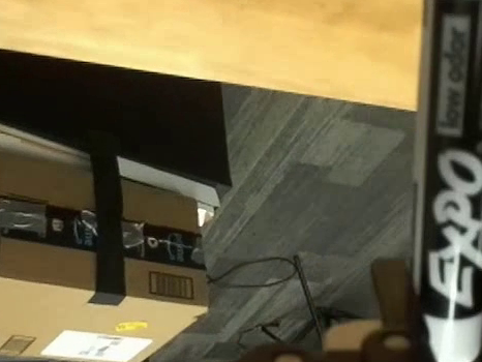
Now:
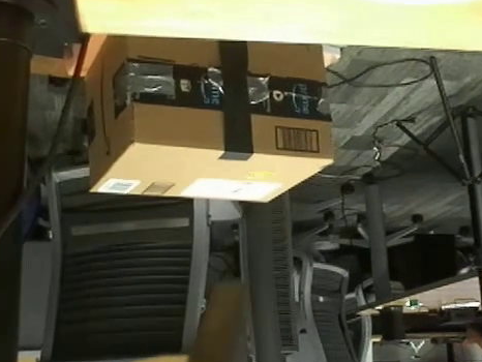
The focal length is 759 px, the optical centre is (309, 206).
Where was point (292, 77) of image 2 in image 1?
[167, 226]
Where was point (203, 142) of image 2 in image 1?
[73, 281]
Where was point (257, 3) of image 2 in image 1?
[162, 20]
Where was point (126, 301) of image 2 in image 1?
out of view
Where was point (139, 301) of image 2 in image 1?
out of view
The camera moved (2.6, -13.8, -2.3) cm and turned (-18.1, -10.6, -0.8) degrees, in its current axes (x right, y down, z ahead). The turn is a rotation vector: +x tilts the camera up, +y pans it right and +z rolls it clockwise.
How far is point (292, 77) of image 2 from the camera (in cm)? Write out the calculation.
In image 1: (167, 226)
Lens distortion: small
Without the rotation = (167, 226) rotated by (18.1, 10.6, 0.8) degrees = (309, -20)
Parallax in y = -20 - 77 = -97 px
Pixels from centre = -20 - 206 = -226 px
Depth = (focal length * move down - pixels from centre * move ahead) / parallax = (759 * (-13.8) - (-226) * (-2.3)) / (-97) = (-10474.2 - 519.8) / (-97) = -10994 / (-97) = 113.3 cm
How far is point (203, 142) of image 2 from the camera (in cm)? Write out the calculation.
In image 1: (73, 281)
Lens distortion: small
Without the rotation = (73, 281) rotated by (18.1, 10.6, 0.8) degrees = (219, 37)
Parallax in y = 37 - 142 = -105 px
Pixels from centre = 37 - 206 = -169 px
Depth = (focal length * move down - pixels from centre * move ahead) / parallax = (759 * (-13.8) - (-169) * (-2.3)) / (-105) = (-10474.2 - 388.7) / (-105) = -10862.9 / (-105) = 103.5 cm
